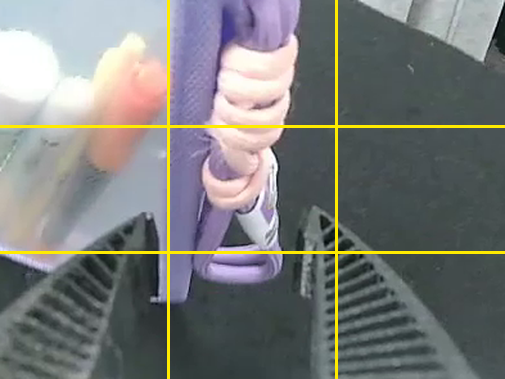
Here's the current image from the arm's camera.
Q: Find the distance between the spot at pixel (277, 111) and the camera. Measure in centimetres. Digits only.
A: 11.3
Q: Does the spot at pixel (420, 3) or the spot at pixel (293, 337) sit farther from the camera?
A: spot at pixel (420, 3)
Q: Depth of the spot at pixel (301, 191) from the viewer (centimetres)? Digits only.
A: 29.9
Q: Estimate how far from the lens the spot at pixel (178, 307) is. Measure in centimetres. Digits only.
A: 25.6
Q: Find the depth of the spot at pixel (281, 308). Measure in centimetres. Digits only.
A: 26.3
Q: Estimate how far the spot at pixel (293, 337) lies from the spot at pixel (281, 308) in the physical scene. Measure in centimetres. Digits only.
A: 1.3
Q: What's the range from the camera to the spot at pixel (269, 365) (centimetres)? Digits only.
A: 25.0
